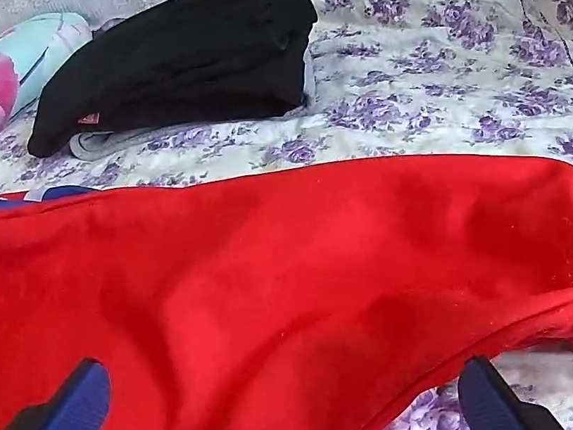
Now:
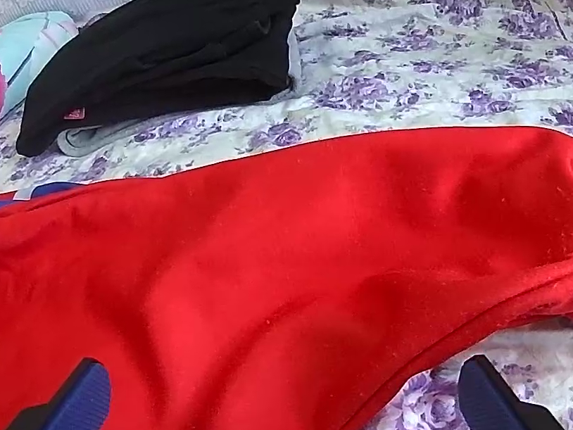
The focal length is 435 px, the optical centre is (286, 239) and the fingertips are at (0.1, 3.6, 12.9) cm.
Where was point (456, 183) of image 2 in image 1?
[467, 209]
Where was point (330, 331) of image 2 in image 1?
[341, 346]
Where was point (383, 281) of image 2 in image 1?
[394, 300]
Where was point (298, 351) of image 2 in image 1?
[310, 364]
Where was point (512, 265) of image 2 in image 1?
[518, 290]
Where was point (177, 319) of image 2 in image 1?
[192, 329]
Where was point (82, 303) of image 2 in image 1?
[95, 307]
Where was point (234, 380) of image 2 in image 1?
[247, 390]
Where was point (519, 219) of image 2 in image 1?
[526, 246]
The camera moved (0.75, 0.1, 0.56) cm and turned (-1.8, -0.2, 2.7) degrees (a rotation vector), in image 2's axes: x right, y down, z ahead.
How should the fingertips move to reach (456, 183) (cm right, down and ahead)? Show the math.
Match in image 1: (467, 209)
Lens distortion: too large to triangulate
Depth by eye: about 16.2 cm
Right of the camera: about 6.7 cm
Down from the camera: about -2.2 cm
Offset = (right, down, depth) - fingertips = (6.7, -2.2, 16.2) - (0.1, 3.6, 12.9) = (6.6, -5.8, 3.3) cm
Between the fingers? no
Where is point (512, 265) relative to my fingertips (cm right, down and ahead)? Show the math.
Match in image 1: (518, 290)
Lens distortion: too large to triangulate
Depth by eye: about 13.9 cm
Right of the camera: about 8.0 cm
Down from the camera: about 0.9 cm
Offset = (right, down, depth) - fingertips = (8.0, 0.9, 13.9) - (0.1, 3.6, 12.9) = (7.9, -2.7, 1.0) cm
Between the fingers? no
